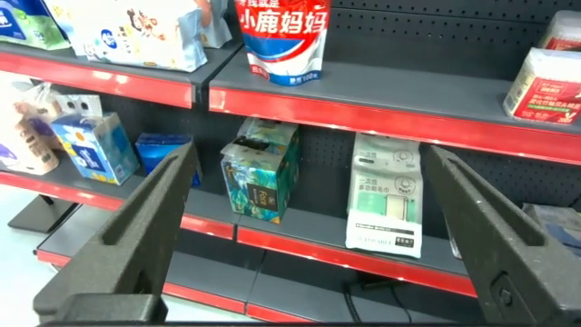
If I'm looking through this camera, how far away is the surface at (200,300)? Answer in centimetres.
99.8 centimetres.
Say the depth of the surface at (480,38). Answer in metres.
0.608 metres.
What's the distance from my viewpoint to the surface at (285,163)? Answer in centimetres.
69.5 centimetres.
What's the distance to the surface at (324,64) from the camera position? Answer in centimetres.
55.6 centimetres.
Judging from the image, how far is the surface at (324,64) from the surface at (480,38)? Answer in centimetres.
33.9 centimetres.
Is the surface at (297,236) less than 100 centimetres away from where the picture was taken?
Yes.
